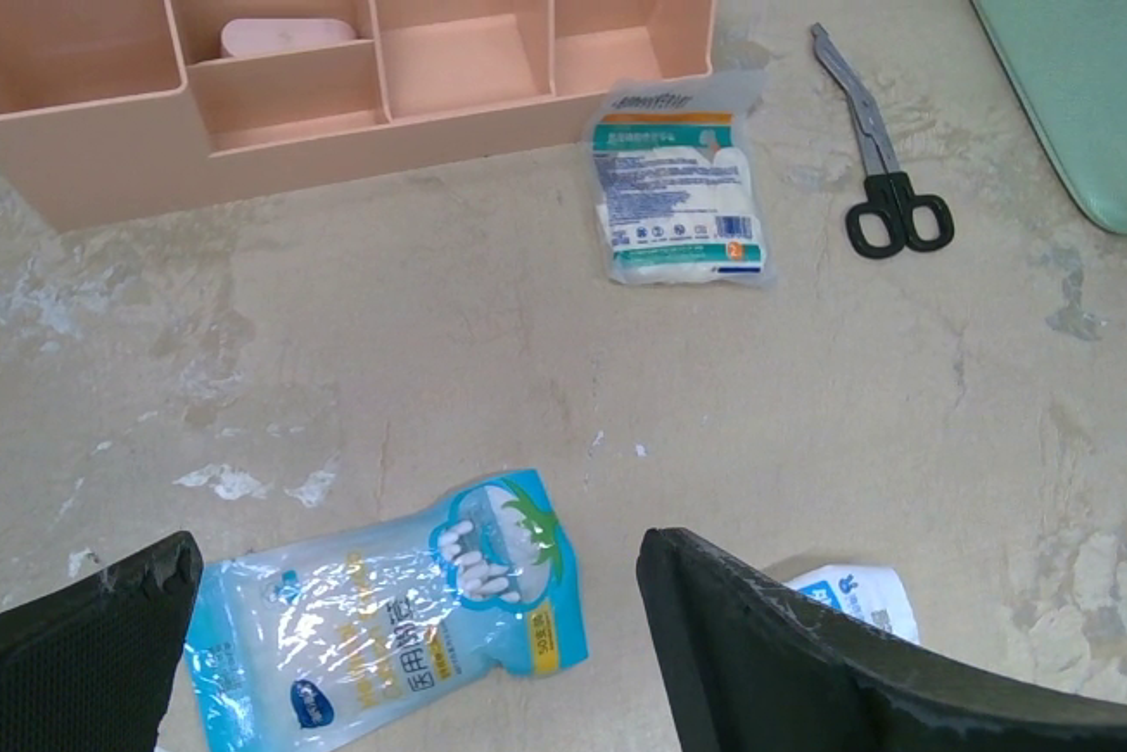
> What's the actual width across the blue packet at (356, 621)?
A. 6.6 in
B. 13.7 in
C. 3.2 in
C
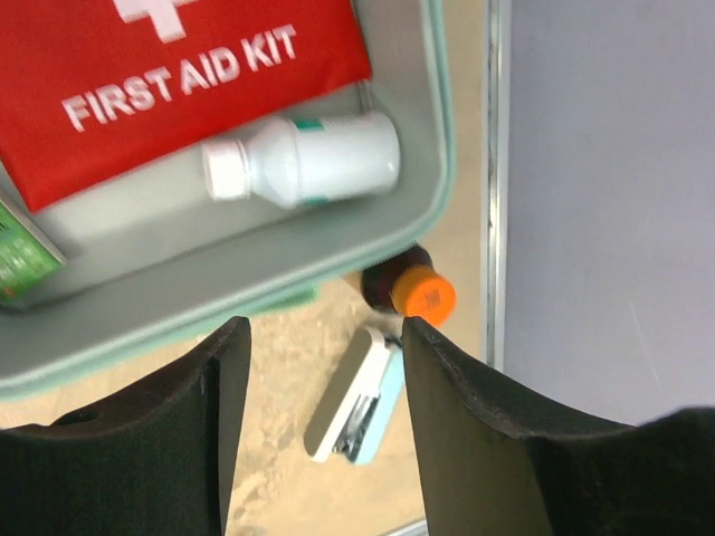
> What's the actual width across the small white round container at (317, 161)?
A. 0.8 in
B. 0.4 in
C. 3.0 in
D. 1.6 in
D
